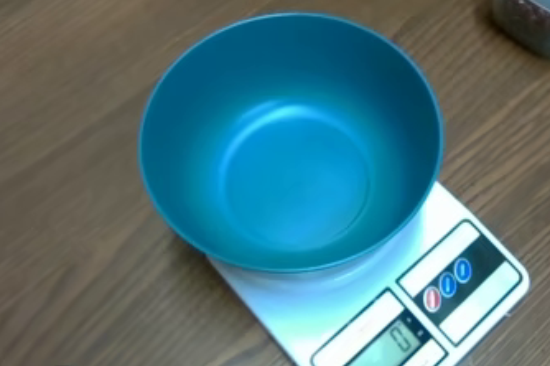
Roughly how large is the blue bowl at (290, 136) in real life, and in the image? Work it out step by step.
Physical size: about 16.6 cm
Opposite edges: (140, 142), (442, 142)
Size in pixels = 442 - 140 = 302 px
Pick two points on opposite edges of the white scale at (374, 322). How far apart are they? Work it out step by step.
Physical size: about 15.2 cm
Opposite edges: (289, 357), (464, 206)
Size in pixels = sqrt((464 - 289)^2 + (357 - 206)^2) = 231 px
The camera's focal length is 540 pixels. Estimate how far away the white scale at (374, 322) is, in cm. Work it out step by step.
Distance from the camera = focal length * physical size / size in pixels = 540 * 15.2 / 231 = 35.5 cm
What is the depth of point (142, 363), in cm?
33.8
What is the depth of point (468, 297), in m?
0.343
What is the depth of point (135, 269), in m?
0.365
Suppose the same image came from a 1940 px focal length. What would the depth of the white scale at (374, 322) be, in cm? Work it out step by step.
Distance from the camera = focal length * physical size / size in pixels = 1940 * 15.2 / 231 = 127.7 cm
